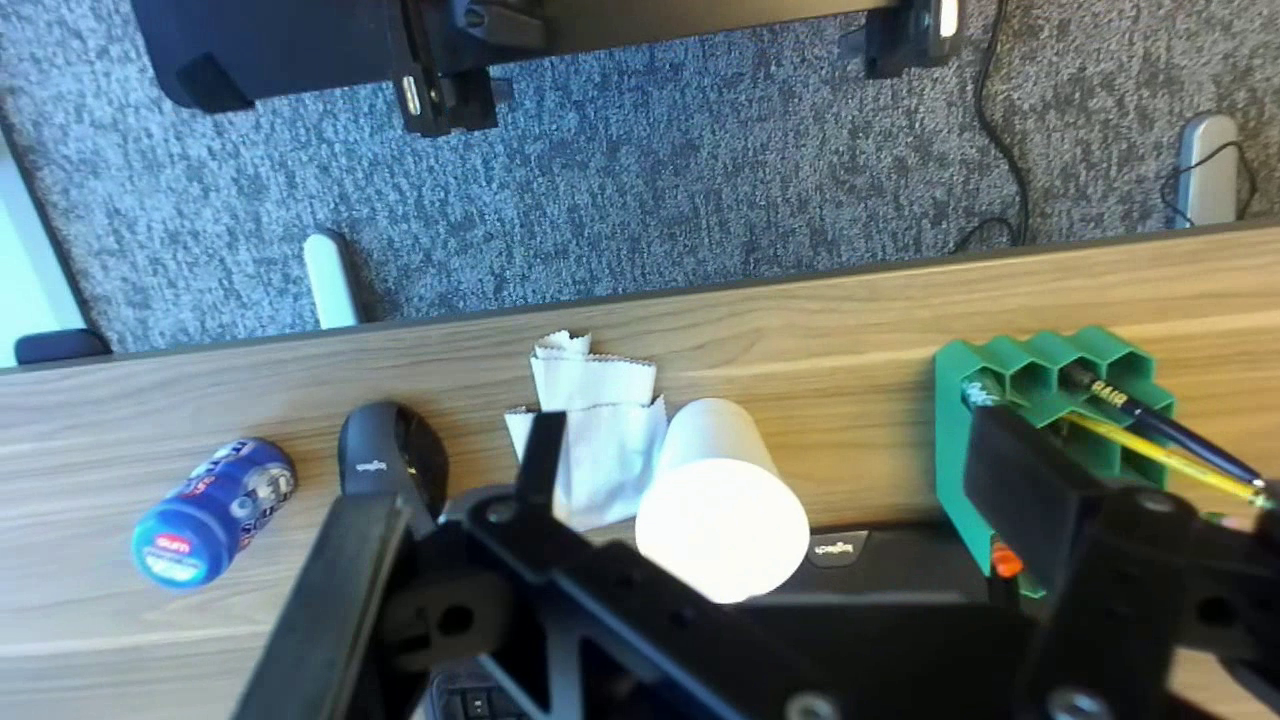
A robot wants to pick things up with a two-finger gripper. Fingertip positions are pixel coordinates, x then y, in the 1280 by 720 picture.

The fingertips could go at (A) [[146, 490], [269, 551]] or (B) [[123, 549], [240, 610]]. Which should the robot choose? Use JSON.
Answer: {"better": "A", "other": "misses"}

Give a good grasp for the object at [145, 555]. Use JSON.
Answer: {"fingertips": [[155, 481], [254, 565]]}

